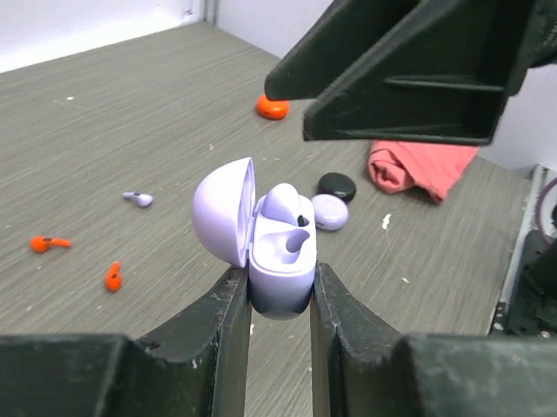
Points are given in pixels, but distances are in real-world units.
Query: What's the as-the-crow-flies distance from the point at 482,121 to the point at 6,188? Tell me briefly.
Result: My estimate is 44.7 centimetres.
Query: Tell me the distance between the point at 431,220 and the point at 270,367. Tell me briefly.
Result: I'd say 30.3 centimetres.
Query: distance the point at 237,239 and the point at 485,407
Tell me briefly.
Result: approx 8.7 centimetres
